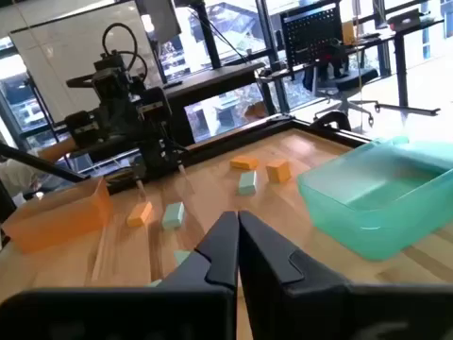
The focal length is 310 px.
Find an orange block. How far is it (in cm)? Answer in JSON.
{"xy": [277, 168], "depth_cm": 53.1}
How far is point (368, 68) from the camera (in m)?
3.219
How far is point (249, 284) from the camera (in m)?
0.083
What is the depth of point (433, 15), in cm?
251.8
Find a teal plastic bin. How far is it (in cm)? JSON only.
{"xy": [385, 194], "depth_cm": 41.3}
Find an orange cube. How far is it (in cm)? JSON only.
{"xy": [243, 161], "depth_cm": 64.1}
